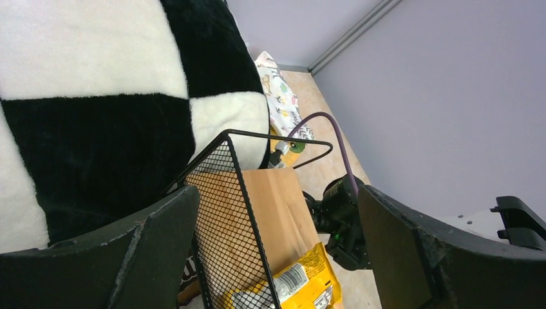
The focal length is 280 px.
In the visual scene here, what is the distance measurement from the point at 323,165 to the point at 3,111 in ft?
2.034

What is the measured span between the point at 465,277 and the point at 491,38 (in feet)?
2.684

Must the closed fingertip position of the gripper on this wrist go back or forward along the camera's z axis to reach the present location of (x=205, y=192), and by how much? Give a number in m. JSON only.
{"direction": "forward", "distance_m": 0.115}

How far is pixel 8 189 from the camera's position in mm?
185

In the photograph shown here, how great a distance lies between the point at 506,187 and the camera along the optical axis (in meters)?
0.688

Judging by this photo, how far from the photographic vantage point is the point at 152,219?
9.4 centimetres

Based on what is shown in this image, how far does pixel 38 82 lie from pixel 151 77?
0.088m

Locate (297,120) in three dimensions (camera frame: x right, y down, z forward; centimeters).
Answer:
(4.9, -8.2, 67.6)

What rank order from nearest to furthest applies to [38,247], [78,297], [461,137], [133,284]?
[78,297], [133,284], [38,247], [461,137]

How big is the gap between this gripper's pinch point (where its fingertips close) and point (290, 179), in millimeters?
203

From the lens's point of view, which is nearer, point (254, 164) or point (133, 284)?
point (133, 284)

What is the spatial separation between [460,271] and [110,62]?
272 millimetres

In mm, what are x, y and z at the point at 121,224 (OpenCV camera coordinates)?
(-51, 23, 90)

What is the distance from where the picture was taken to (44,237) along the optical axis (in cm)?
22.9

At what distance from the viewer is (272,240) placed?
0.949 ft

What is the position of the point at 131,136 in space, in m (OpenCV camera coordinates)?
(-0.130, -0.017, 0.247)

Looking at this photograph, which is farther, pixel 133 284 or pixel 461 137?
pixel 461 137

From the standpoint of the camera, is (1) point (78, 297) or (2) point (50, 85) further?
(2) point (50, 85)

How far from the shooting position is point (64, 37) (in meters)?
0.209

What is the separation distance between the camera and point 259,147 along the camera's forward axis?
0.396m

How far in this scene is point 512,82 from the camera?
2.128 ft

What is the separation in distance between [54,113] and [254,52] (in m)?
0.585

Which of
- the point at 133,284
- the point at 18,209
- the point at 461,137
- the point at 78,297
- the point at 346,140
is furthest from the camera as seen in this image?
the point at 346,140

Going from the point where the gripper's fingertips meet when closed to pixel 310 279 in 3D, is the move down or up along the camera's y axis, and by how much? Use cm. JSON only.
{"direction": "down", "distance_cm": 9.9}

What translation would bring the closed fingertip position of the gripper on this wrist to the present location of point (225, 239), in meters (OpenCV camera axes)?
(-0.048, 0.059, 0.106)

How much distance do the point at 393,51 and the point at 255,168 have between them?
2.029 ft

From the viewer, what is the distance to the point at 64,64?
0.207m
